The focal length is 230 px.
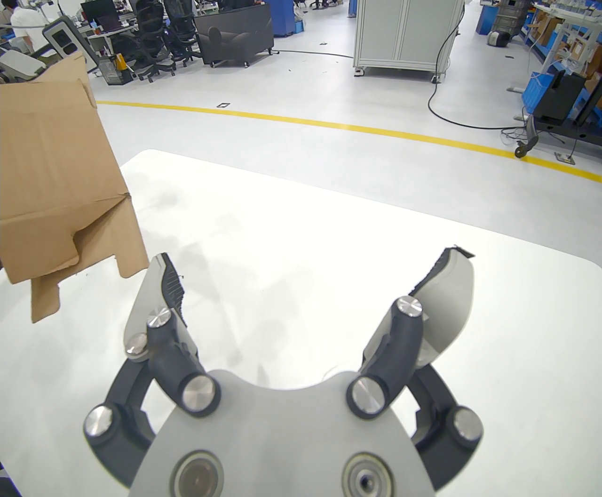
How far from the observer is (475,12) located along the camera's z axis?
4.211m

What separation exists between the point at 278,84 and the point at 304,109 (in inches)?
29.70

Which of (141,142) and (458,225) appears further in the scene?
(141,142)

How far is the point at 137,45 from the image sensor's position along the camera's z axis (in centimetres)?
280.3

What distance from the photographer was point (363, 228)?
38.2 cm

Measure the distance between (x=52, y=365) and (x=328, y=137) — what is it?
6.004 feet

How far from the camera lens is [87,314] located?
0.344 meters

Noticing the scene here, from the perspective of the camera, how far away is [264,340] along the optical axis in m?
0.294

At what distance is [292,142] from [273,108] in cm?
65.1

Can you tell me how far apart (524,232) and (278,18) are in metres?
4.617

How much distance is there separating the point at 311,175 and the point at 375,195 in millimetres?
421

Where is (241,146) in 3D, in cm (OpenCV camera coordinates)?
(-36.9, -71.8, 175.5)

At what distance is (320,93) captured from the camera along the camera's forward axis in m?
2.268

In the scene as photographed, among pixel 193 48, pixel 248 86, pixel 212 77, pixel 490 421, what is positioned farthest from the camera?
pixel 193 48

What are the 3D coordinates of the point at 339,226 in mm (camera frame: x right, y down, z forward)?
(87, -21, 391)

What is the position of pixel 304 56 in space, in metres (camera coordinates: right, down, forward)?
(0.229, -2.605, 3.121)

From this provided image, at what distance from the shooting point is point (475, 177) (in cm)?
131.3

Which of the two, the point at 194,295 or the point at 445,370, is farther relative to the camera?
the point at 194,295

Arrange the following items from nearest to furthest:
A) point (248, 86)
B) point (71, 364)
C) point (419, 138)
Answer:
point (71, 364) < point (419, 138) < point (248, 86)

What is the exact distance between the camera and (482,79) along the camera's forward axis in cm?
226.4

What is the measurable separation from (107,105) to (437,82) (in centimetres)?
386.1

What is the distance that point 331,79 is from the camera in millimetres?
2487

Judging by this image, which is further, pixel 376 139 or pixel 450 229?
pixel 376 139
